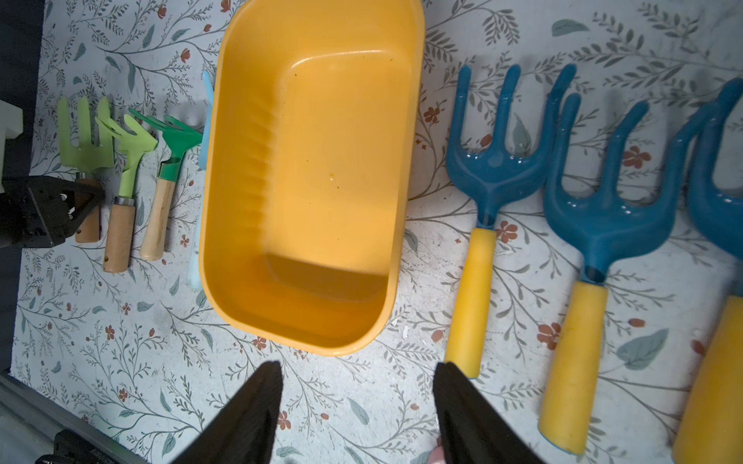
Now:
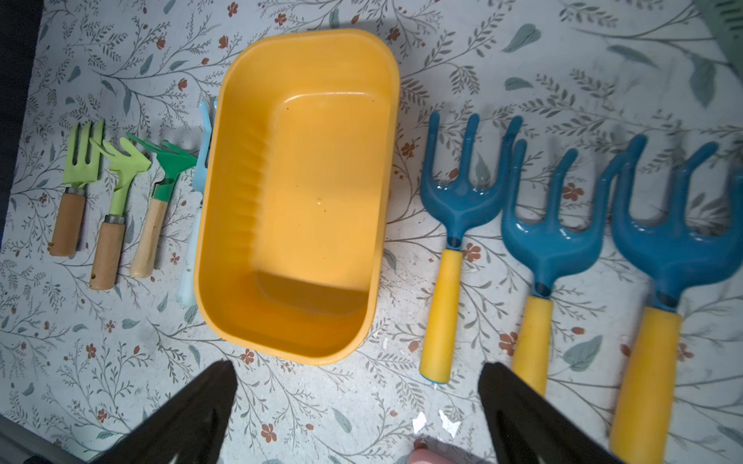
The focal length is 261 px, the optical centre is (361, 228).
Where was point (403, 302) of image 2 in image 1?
[425, 288]
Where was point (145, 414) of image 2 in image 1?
[164, 397]
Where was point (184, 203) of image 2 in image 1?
[191, 183]
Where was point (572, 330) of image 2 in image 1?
[629, 321]
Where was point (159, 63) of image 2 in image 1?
[161, 34]
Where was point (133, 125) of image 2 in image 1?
[139, 102]
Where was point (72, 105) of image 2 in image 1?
[80, 85]
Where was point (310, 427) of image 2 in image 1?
[325, 416]
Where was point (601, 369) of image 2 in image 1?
[664, 368]
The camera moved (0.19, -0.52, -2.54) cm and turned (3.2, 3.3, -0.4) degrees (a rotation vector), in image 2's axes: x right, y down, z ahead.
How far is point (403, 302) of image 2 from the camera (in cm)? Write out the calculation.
Match in image 1: (425, 288)
Lens distortion: small
Without the rotation = (425, 288) rotated by (-3.2, -3.3, 0.4) degrees = (410, 303)
Parallax in x = 410 - 403 = 7 px, too small to triangulate
Depth by eye: about 24.8 cm
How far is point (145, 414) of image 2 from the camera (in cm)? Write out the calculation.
Match in image 1: (164, 397)
Lens distortion: small, but non-square pixels can throw off triangulation
Depth by eye: about 32.0 cm
